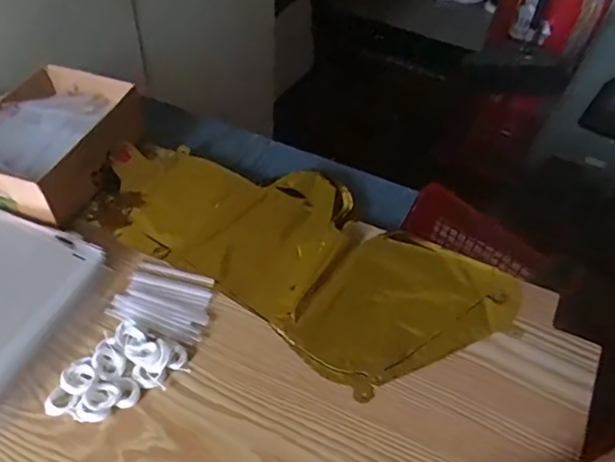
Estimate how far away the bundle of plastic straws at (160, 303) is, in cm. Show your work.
Opposite edges: (115, 294), (206, 328)
Actual size ≈ 9.1 cm
Apparent size = √((206 - 115)² + (328 - 294)²) = 97 px
Focal length ≈ 550 px
Distance = focal length · actual size / apparent size = 550 · 9.1 / 97 = 51.6 cm
